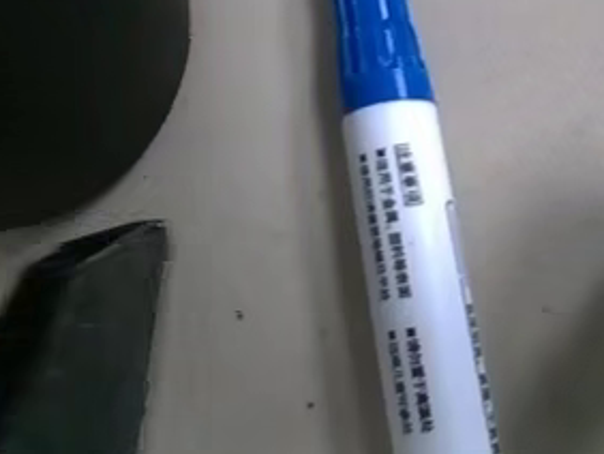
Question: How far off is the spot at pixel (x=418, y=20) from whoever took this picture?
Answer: roughly 5.0 in

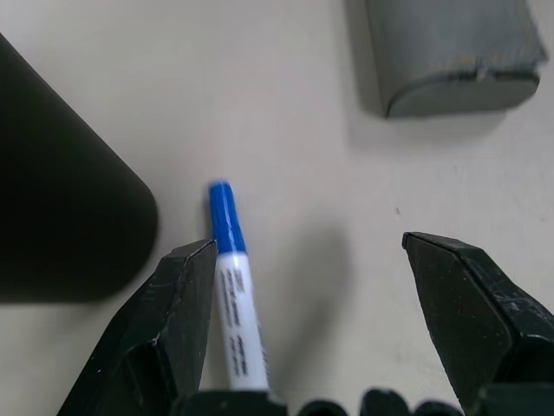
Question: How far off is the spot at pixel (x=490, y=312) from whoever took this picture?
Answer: roughly 2.6 in

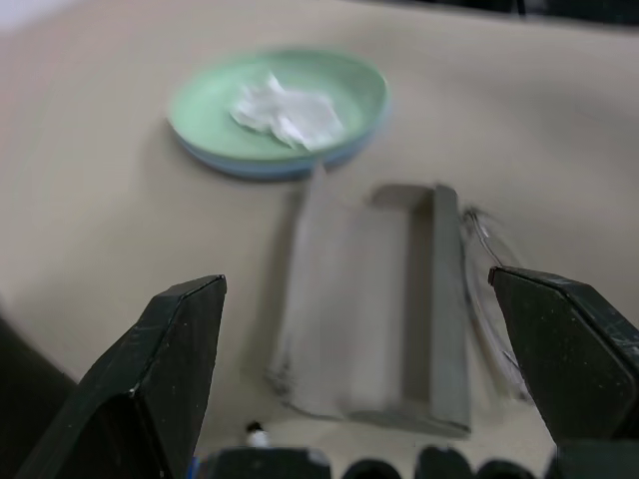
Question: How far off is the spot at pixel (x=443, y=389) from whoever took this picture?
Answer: roughly 7.5 in

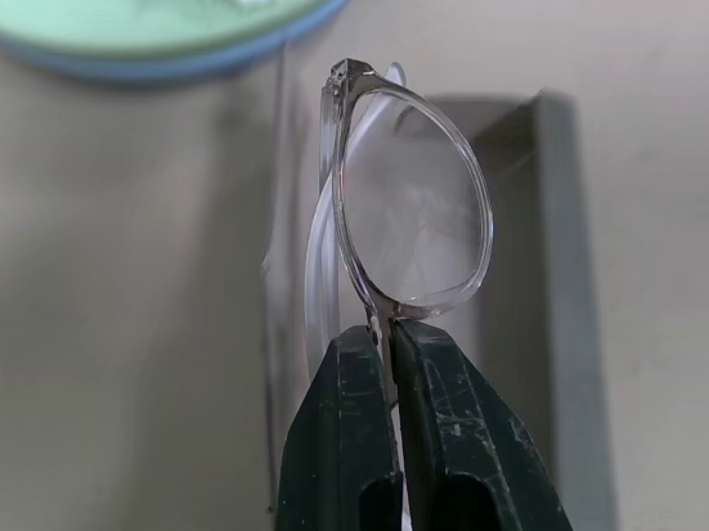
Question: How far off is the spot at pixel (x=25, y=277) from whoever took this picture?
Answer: roughly 6.6 in

